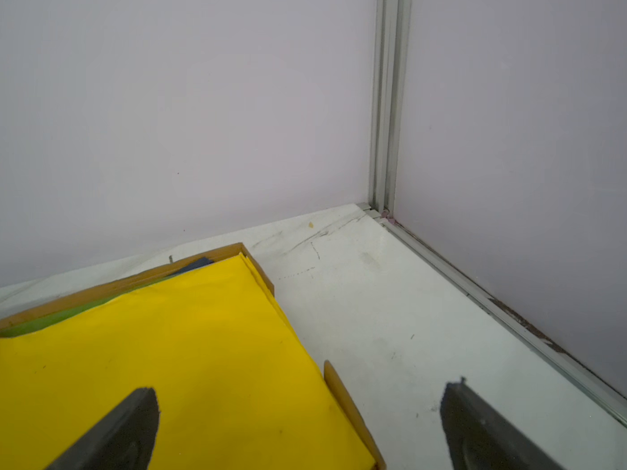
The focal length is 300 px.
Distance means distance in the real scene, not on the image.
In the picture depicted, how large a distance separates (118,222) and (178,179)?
0.09m

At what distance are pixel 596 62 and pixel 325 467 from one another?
317 mm

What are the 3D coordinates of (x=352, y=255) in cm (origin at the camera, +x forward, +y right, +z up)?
(36.5, 4.5, -2.3)

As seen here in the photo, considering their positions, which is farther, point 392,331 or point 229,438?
point 392,331

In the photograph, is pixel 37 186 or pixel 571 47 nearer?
pixel 571 47

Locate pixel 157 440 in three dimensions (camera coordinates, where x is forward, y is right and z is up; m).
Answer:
(0.148, -0.078, -0.096)

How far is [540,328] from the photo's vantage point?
0.33 metres

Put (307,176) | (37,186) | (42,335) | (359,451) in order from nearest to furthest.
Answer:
(359,451) → (42,335) → (37,186) → (307,176)

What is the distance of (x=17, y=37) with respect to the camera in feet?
0.90

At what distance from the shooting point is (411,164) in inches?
17.73

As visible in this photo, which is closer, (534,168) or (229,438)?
(229,438)

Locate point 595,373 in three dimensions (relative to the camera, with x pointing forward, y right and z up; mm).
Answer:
(288, 252, -116)

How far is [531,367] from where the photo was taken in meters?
0.24

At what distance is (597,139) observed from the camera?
0.25 metres

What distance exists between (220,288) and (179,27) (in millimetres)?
276

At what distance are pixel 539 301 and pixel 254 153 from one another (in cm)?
36.5

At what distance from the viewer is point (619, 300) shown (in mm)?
259

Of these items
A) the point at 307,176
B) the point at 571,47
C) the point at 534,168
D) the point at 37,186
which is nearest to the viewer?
the point at 571,47

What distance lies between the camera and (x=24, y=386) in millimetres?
170

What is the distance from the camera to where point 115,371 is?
0.588 ft

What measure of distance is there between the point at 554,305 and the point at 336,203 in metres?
0.30

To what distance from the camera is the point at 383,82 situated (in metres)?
0.42
